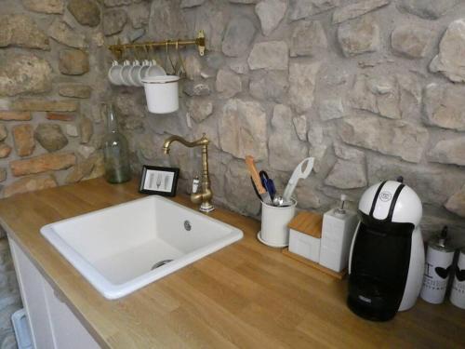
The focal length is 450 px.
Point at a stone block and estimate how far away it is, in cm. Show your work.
Position in the image: (385, 136)
Opposite edges: (339, 127), (425, 145)
Size in the image = √((425 − 339)² + (145 − 127)²) = 88 px
Actual size ≈ 22.1 cm
Distance from the camera = focal length × actual size / size in the image = 450 × 22.1 / 88 = 113.0 cm
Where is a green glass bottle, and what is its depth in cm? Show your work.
Position in the image: (115, 152)
Opposite edges: (110, 104), (119, 182)
Size in the image = √((119 − 110)² + (182 − 104)²) = 79 px
Actual size ≈ 33.6 cm
Distance from the camera = focal length × actual size / size in the image = 450 × 33.6 / 79 = 191.4 cm
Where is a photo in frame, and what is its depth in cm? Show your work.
Position in the image: (159, 181)
Opposite edges: (140, 180), (177, 181)
Size in the image = √((177 − 140)² + (181 − 180)²) = 37 px
Actual size ≈ 14.1 cm
Distance from the camera = focal length × actual size / size in the image = 450 × 14.1 / 37 = 171.5 cm
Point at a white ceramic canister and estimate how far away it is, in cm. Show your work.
Position in the image: (437, 269)
Opposite edges: (432, 303), (445, 227)
Size in the image = √((445 − 432)² + (303 − 227)²) = 77 px
Actual size ≈ 18.2 cm
Distance from the camera = focal length × actual size / size in the image = 450 × 18.2 / 77 = 106.4 cm
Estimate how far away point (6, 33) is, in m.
1.614
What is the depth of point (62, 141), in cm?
184.5
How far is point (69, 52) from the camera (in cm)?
179.8
